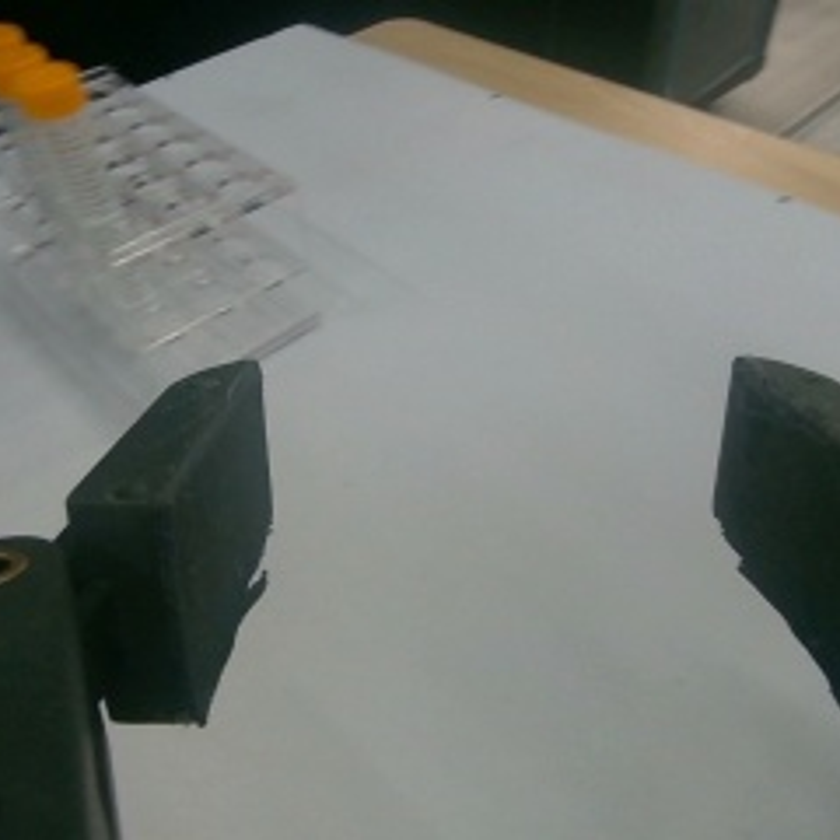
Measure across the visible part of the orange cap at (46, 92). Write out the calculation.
Actual size ≈ 2.0 cm
Opposite edges: (18, 102), (77, 82)
Size in pixels = √((77 − 18)² + (102 − 82)²) = 62 px
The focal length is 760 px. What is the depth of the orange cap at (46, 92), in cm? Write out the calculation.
Depth = focal length × actual size ÷ size in pixels = 760 × 2.0 ÷ 62 = 24.5 cm
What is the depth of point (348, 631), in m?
0.241
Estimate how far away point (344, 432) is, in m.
0.300
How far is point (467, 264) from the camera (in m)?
0.373
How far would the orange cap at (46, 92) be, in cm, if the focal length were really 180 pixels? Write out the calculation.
Depth = focal length × actual size ÷ size in pixels = 180 × 2.0 ÷ 62 = 5.8 cm
